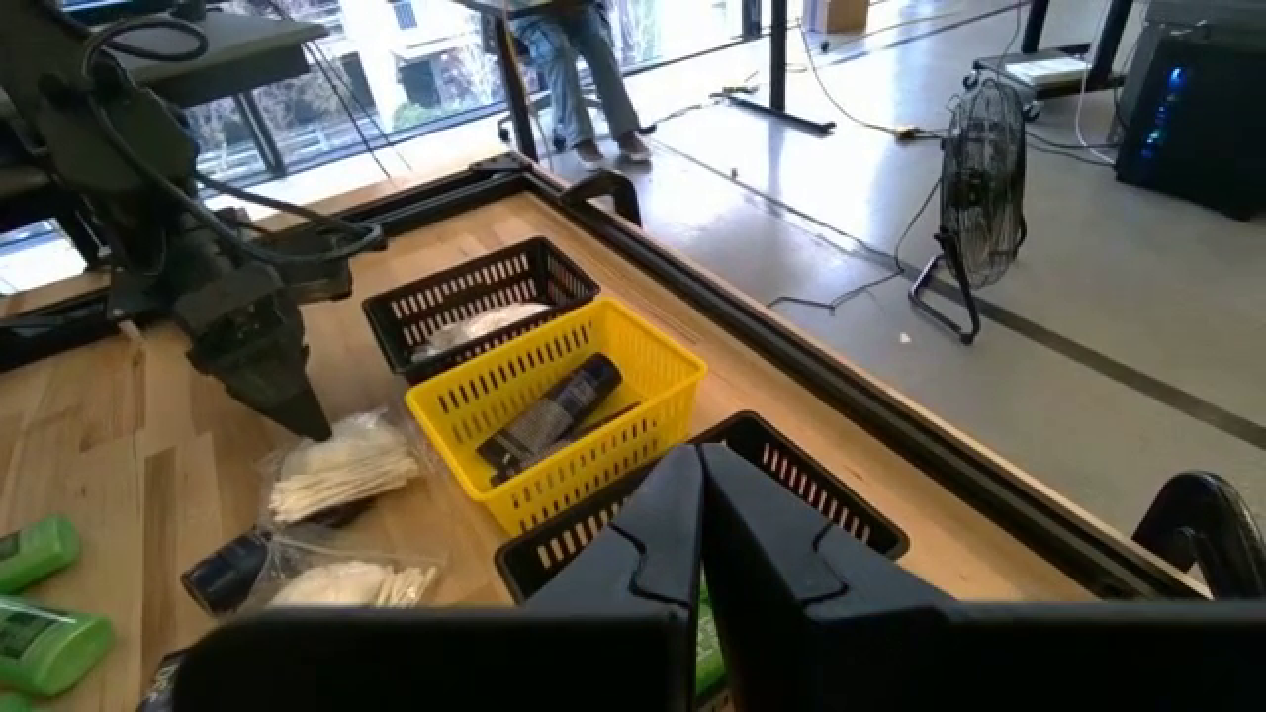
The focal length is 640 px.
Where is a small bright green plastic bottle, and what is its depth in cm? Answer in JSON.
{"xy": [42, 546], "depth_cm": 36.8}
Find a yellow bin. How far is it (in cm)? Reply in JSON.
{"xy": [477, 396], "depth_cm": 41.6}
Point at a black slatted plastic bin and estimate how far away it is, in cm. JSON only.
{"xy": [525, 273], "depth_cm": 54.3}
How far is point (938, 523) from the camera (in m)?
0.34
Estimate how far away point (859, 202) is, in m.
2.44
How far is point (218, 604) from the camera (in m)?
0.33
